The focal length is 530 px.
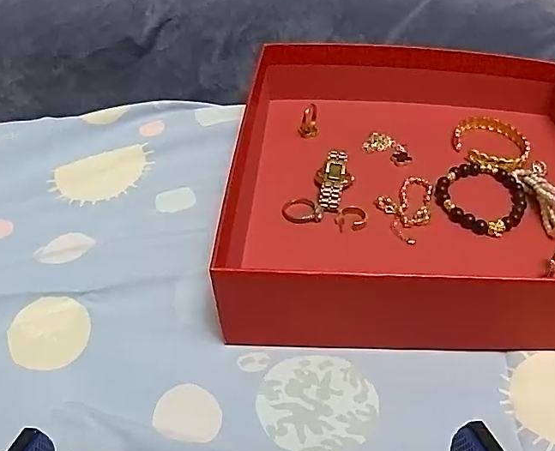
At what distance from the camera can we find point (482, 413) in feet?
0.680

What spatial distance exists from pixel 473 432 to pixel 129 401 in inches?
6.25

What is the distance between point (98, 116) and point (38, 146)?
2.05 inches

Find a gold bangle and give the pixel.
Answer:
[491, 140]

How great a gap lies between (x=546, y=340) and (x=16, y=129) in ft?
1.336

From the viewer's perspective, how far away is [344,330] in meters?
0.226

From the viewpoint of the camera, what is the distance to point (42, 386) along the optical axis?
0.719ft

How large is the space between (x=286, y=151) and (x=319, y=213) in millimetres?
74

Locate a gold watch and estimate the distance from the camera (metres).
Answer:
[333,177], 0.317 metres

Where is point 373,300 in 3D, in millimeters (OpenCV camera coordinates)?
(39, 30, 213)

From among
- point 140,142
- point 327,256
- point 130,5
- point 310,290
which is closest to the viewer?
point 310,290

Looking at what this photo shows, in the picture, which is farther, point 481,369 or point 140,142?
point 140,142

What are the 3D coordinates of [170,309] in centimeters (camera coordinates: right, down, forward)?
(-5.3, 4.1, 25.5)

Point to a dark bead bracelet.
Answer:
(479, 201)

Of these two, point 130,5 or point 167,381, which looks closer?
point 167,381

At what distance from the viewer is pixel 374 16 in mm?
736

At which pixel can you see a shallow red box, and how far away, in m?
[449,305], 0.211 m

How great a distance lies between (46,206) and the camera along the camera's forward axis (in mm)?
320

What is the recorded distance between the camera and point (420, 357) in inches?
9.07

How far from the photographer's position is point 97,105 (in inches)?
32.92

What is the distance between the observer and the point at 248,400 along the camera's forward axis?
21.5cm
